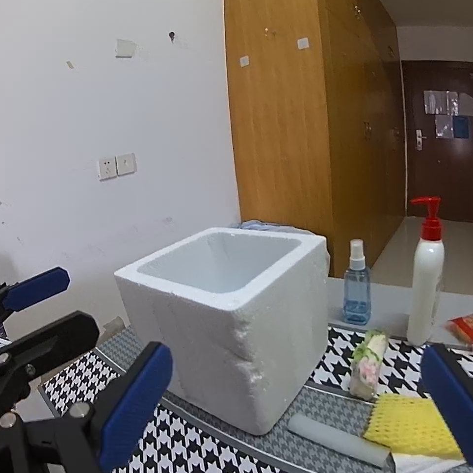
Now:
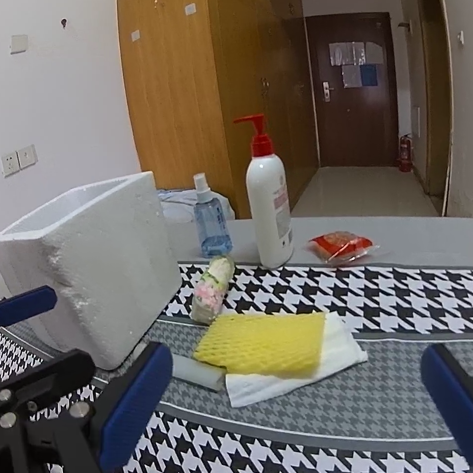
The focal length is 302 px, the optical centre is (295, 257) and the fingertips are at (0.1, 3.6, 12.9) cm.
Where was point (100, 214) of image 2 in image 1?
[285, 285]
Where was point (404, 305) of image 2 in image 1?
out of view
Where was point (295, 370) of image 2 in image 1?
[455, 453]
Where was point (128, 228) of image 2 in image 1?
[303, 298]
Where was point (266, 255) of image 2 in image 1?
[416, 333]
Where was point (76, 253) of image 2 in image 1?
[262, 327]
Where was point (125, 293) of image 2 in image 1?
[289, 363]
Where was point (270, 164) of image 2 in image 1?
[438, 250]
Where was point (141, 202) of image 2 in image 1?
[315, 271]
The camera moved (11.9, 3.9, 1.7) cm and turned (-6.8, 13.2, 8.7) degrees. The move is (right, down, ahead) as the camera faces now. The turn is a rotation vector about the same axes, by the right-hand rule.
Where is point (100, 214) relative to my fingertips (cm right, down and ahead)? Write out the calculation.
In image 1: (285, 285)
Lens distortion: too large to triangulate
Depth by eye ~ 24.1 cm
Right of the camera ~ -18.6 cm
Down from the camera ~ -4.1 cm
From the fingertips = (right, down, depth) - fingertips = (-18.6, -4.1, 24.1) - (0.1, 3.6, 12.9) = (-18.7, -7.7, 11.2) cm
Between the fingers? no
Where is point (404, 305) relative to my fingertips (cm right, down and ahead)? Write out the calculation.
In image 1: out of view, so can't triangulate
Depth by eye ~ 30.7 cm
Right of the camera ~ 11.7 cm
Down from the camera ~ 5.1 cm
From the fingertips = (right, down, depth) - fingertips = (11.7, 5.1, 30.7) - (0.1, 3.6, 12.9) = (11.6, 1.5, 17.8) cm
Between the fingers? no
